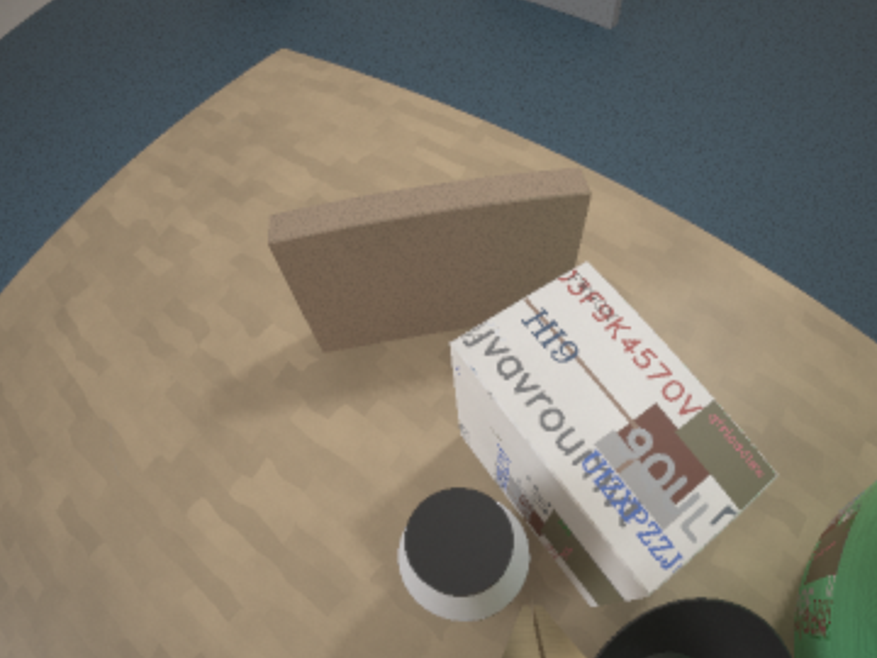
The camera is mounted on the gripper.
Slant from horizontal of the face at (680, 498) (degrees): 0 degrees
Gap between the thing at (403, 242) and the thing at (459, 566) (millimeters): 109 mm
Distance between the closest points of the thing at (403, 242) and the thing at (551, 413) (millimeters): 34 mm
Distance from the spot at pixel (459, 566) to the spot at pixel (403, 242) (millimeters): 142 mm
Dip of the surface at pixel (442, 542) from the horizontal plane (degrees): 0 degrees
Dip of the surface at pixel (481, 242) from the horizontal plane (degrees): 90 degrees
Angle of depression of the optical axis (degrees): 59 degrees
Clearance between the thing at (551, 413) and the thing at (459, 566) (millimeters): 15 mm
